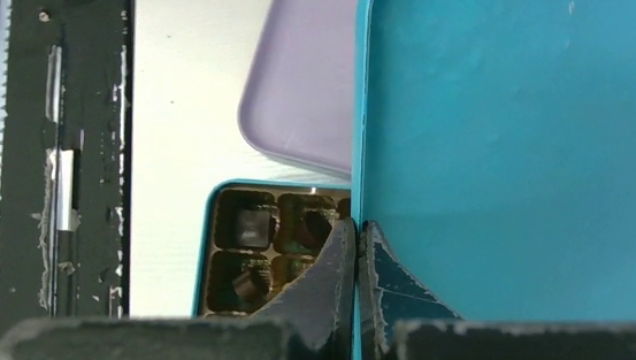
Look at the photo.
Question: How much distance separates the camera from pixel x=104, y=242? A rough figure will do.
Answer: 17in, roughly.

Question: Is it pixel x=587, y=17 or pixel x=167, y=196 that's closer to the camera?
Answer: Pixel x=587, y=17 sits closer.

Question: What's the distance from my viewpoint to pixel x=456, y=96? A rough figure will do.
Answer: Roughly 6in.

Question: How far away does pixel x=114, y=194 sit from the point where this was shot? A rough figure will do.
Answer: Estimated at 17in.

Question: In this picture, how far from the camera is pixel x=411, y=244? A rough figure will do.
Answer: About 6in from the camera.

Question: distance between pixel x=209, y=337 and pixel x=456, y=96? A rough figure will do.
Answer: 5in

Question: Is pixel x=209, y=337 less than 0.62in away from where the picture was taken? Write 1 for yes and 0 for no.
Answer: 0

